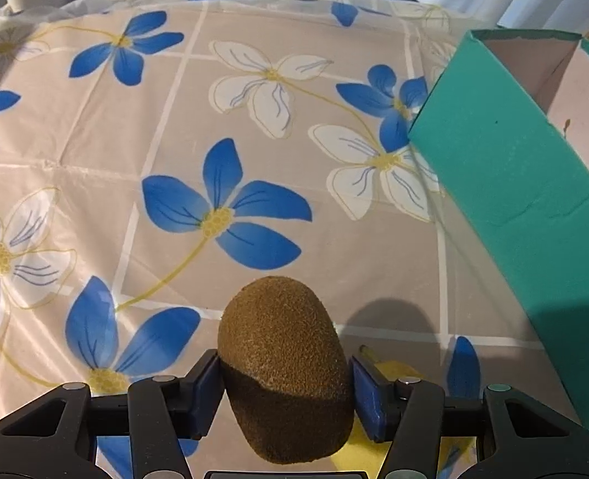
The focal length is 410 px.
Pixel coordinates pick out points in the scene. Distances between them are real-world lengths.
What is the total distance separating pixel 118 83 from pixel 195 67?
0.06 meters

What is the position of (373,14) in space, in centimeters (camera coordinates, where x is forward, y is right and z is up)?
(37.1, 8.1, 23.0)

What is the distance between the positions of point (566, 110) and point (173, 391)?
0.45 metres

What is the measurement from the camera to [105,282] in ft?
0.72

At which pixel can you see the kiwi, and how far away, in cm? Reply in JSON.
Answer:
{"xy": [287, 375], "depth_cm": 11.6}

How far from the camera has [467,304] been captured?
0.26m

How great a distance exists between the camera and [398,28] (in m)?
0.37

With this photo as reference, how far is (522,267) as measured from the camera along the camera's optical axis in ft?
0.83

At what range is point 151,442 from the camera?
0.07 meters

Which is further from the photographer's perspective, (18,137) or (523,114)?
(18,137)

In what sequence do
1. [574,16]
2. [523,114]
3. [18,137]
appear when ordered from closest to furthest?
[523,114] < [18,137] < [574,16]

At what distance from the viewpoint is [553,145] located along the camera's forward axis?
0.650ft

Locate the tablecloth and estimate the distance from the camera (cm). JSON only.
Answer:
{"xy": [74, 185], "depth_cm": 24.4}

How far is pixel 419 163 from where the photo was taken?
30.3cm

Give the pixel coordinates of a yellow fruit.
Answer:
(390, 373)

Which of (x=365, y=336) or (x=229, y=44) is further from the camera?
(x=229, y=44)

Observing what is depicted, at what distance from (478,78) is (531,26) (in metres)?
0.41

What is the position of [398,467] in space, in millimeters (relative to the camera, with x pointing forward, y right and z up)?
(63, 19, -40)

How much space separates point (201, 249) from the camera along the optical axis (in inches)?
9.46

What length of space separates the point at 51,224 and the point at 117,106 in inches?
4.14
